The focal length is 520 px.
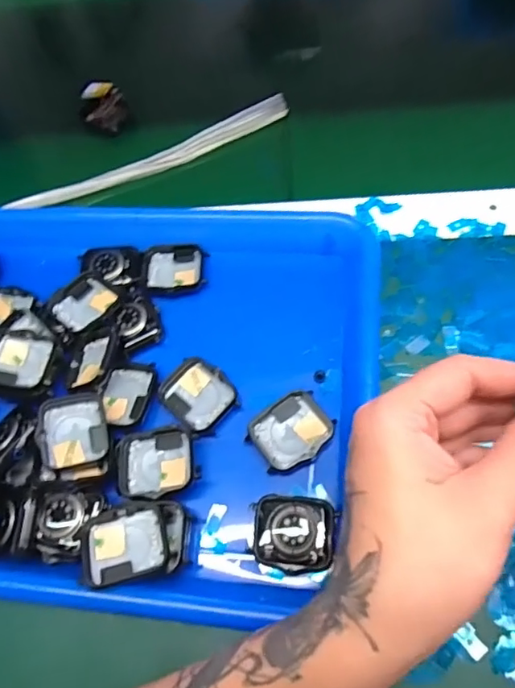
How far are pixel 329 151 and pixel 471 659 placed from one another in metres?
1.064

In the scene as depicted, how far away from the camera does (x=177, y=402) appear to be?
12.75 inches

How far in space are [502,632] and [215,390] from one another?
0.199 m

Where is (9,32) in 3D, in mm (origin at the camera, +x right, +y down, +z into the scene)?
(-841, -1054, 1759)

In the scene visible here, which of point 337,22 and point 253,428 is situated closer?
point 253,428

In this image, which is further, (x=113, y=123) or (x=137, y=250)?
(x=113, y=123)

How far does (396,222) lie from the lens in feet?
1.224

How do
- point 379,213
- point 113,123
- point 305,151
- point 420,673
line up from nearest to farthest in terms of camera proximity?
point 420,673 → point 379,213 → point 113,123 → point 305,151

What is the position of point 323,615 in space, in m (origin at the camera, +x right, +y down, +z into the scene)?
(0.025, 0.102, 0.194)

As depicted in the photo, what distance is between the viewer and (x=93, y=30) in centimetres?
198.0

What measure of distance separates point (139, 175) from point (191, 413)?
0.219 m

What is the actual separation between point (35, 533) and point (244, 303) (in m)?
0.186

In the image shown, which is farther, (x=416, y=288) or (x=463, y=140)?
(x=463, y=140)

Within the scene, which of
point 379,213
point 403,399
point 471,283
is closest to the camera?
point 403,399

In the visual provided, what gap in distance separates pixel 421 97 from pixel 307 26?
0.868 ft

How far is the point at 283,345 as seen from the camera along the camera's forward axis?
13.40 inches

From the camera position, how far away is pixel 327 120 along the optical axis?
3.645 feet

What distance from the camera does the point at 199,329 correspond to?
1.141ft

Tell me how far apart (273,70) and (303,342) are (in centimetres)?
91.7

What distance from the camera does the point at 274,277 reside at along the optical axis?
35.6cm

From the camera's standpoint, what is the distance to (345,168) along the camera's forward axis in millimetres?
1151

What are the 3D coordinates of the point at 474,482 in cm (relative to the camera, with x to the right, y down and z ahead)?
(8.1, 5.2, 19.5)

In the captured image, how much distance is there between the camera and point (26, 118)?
1909 millimetres
